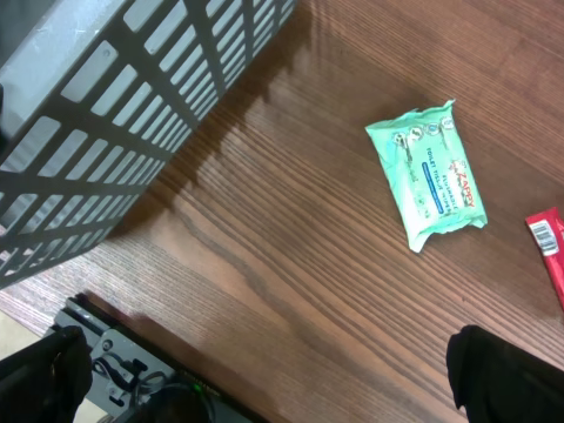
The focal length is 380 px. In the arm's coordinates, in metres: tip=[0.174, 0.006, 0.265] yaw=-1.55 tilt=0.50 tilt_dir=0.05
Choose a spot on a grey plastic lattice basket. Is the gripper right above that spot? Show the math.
Grey plastic lattice basket: at (21, 186)
Going straight down, the gripper lands at: (278, 258)
Gap right in the image ≈ -0.106 m
Gap up in the image ≈ 0.047 m
Image right, in the arm's axes = (cos(yaw), sin(yaw)) = (cos(-1.55), sin(-1.55)) = (0.021, -1.000)
Image up, in the arm's axes = (-sin(yaw), cos(yaw)) = (1.000, 0.021)
Move = gap right × image right + gap up × image up = -0.106 × (0.021, -1.000) + 0.047 × (1.000, 0.021) = (0.045, 0.107) m
Goal = tip + move = (0.174, 0.006) + (0.045, 0.107) = (0.219, 0.113) m
Distance to move = √(0.045² + 0.107²) = 0.116 m
Lined up (within 0.02 m)? 0.116 ≥ 0.02, so no
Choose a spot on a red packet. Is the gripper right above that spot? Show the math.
Red packet: at (546, 225)
Going straight down, the gripper lands at: (278, 258)
Gap right in the image ≈ 0.257 m
Gap up in the image ≈ 0.035 m
Image right, in the arm's axes = (cos(yaw), sin(yaw)) = (cos(-1.55), sin(-1.55)) = (0.021, -1.000)
Image up, in the arm's axes = (-sin(yaw), cos(yaw)) = (1.000, 0.021)
Move = gap right × image right + gap up × image up = 0.257 × (0.021, -1.000) + 0.035 × (1.000, 0.021) = (0.040, -0.256) m
Goal = tip + move = (0.174, 0.006) + (0.040, -0.256) = (0.214, -0.250) m
Distance to move = √(0.040² + (-0.256)²) = 0.259 m
Lined up (within 0.02 m)? 0.259 ≥ 0.02, so no
